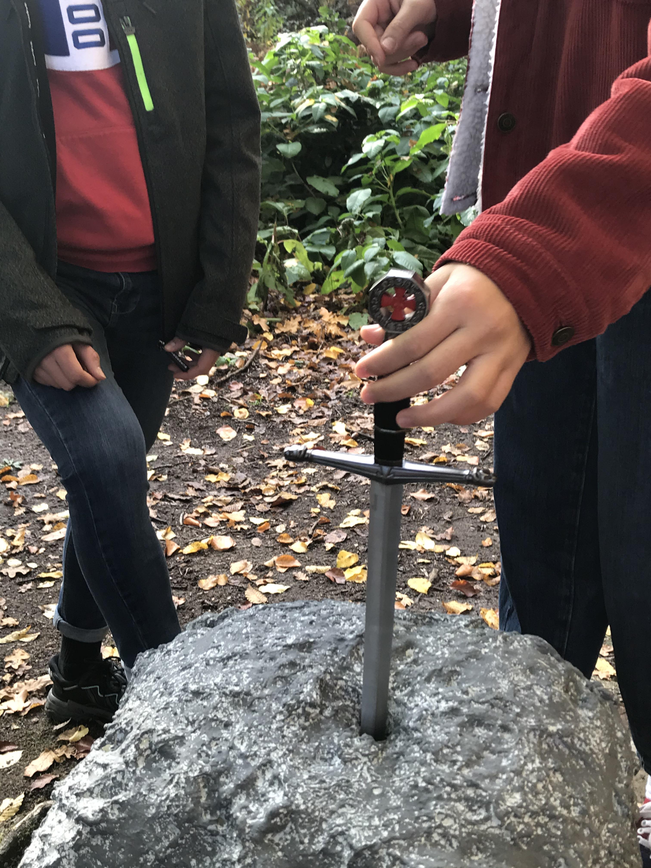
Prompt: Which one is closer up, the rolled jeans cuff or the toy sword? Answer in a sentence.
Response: The toy sword sits closer.

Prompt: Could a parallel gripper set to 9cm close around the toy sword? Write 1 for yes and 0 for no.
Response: 0

